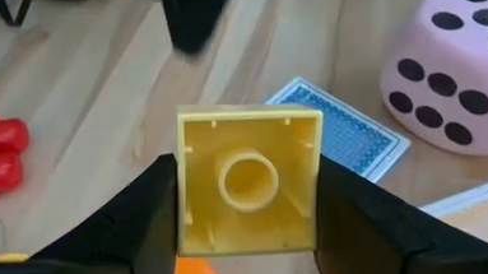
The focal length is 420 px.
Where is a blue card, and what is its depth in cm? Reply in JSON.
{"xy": [339, 129], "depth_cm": 26.9}
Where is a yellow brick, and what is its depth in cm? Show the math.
Position in the image: (247, 180)
Opposite edges: (249, 106), (251, 254)
Apparent span = sqrt((251 - 249)**2 + (254 - 106)**2) = 148 px
Actual span ~ 3.4 cm
Distance = focal length * actual span / apparent span = 420 * 3.4 / 148 = 9.6 cm
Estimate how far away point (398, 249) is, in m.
0.06
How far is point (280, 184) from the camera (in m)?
0.10
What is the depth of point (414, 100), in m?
0.26
